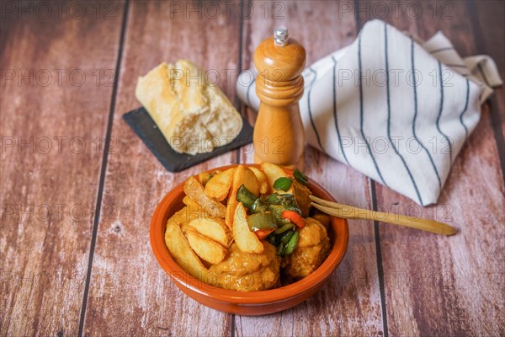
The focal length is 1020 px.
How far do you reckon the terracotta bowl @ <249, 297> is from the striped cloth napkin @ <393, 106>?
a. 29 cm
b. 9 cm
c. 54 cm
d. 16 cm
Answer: a. 29 cm
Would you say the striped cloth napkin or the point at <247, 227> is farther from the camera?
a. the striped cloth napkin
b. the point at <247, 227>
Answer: a. the striped cloth napkin
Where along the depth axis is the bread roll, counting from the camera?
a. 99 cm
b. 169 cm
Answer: a. 99 cm
